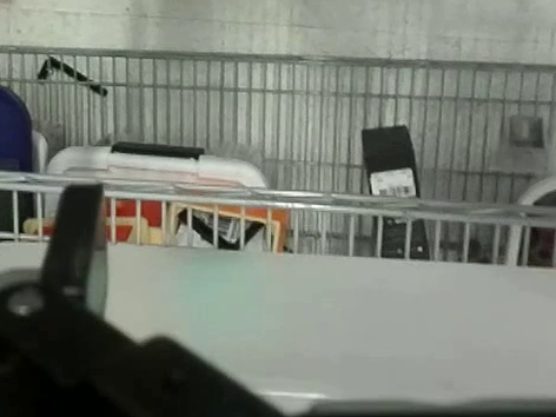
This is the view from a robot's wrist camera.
Operator: What's the distance to pixel (137, 46) from the camera position?
Robot: 1.43 m.
Operator: How far away from the viewer does pixel (85, 12) sit?
Robot: 1.43 m.
Operator: Distance from pixel (112, 338) to pixel (447, 42)?
Robot: 1.33 m.
Operator: Estimate the distance that separates pixel (125, 116) and pixel (137, 46).
Robot: 0.12 m.
Operator: camera to pixel (447, 42) distance pls
Robot: 1.37 m.
Operator: So how far away from us is pixel (125, 116) in this picture?
Robot: 1.42 m.
Operator: Between pixel (210, 40) and pixel (112, 338), what's closest to the camera?
Robot: Pixel (112, 338).
Operator: Estimate how far pixel (85, 12) lies from pixel (210, 40) in the physical scene.
Robot: 0.22 m.
